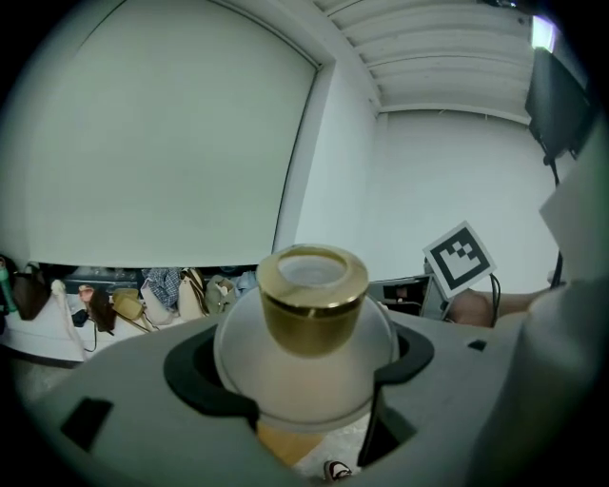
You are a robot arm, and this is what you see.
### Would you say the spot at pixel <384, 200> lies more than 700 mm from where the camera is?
Yes.

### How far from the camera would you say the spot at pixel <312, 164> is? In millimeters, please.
935 mm.

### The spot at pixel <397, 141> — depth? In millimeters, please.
1403 mm.

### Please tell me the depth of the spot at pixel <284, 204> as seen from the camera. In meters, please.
1.091 m.

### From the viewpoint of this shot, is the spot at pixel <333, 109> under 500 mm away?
No.

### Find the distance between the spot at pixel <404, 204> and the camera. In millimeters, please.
1392 mm.

